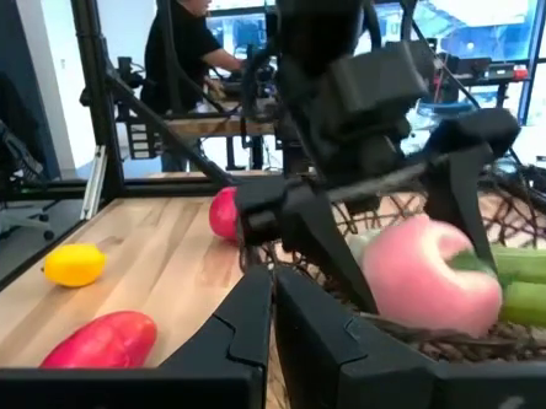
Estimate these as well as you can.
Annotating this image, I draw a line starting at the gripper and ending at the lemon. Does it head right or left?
left
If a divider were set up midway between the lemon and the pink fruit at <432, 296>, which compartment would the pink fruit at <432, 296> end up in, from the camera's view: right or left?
right
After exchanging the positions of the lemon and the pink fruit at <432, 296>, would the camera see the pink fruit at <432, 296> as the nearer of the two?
no
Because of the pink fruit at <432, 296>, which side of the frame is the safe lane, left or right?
left
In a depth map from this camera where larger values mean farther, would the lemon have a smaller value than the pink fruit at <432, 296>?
no
